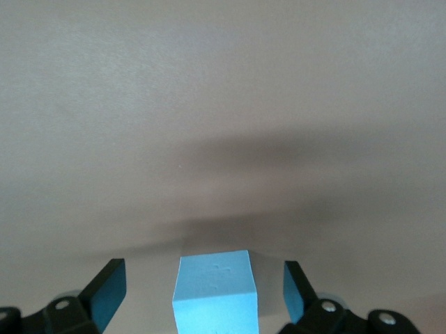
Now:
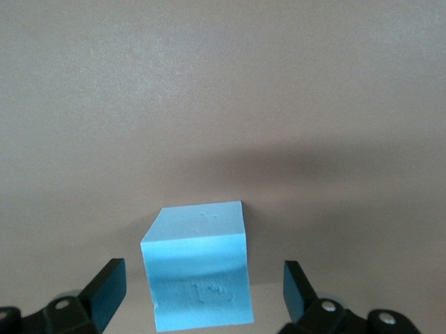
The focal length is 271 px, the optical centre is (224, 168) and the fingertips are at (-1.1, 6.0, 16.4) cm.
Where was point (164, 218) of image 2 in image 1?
[186, 271]
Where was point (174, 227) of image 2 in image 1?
[196, 282]
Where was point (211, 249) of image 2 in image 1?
[230, 306]
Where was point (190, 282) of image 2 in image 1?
[212, 332]
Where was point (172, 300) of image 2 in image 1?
out of view
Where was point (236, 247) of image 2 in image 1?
[250, 305]
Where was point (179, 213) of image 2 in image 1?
[197, 265]
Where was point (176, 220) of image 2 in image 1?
[196, 274]
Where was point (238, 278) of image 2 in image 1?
[251, 327]
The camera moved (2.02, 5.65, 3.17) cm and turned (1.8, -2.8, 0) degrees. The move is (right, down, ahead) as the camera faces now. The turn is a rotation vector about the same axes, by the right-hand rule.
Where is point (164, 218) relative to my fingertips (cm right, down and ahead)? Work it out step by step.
Match in image 1: (186, 271)
Lens distortion: small
With the camera's turn undone = (186, 271) rotated by (-1.8, 2.8, 0) degrees = (199, 280)
Parallax in y = 280 - 218 = 62 px
Pixels from centre = 280 - 168 = 112 px
Depth = (focal length × move down - pixels from centre × move ahead) / parallax = (271 × 5.65 - 112 × 3.17) / 62 = (1531.15 - 355.04) / 62 = 1176.11 / 62 = 19.0 cm
Right of the camera = (x - centre x) × depth / focal length = (164 - 224) × 19.0 / 271 = -4.2 cm
Down from the camera = (y - centre y) × depth / focal length = (218 - 168) × 19.0 / 271 = 3.5 cm
Offset = (right, down, depth) - fingertips = (-4.2, 3.5, 19.0) - (-1.1, 6.0, 16.4) = (-3.1, -2.5, 2.6) cm
Between the fingers? no
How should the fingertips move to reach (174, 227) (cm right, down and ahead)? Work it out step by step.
Match in image 1: (196, 282)
Lens distortion: small
With the camera's turn undone = (196, 282) rotated by (-1.8, 2.8, 0) degrees = (209, 292)
Parallax in y = 292 - 227 = 65 px
Pixels from centre = 292 - 168 = 124 px
Depth = (focal length × move down - pixels from centre × move ahead) / parallax = (271 × 5.65 - 124 × 3.17) / 65 = (1531.15 - 393.08) / 65 = 1138.07 / 65 = 17.5 cm
Right of the camera = (x - centre x) × depth / focal length = (174 - 224) × 17.5 / 271 = -3.2 cm
Down from the camera = (y - centre y) × depth / focal length = (227 - 168) × 17.5 / 271 = 3.8 cm
Offset = (right, down, depth) - fingertips = (-3.2, 3.8, 17.5) - (-1.1, 6.0, 16.4) = (-2.1, -2.2, 1.1) cm
Between the fingers? no
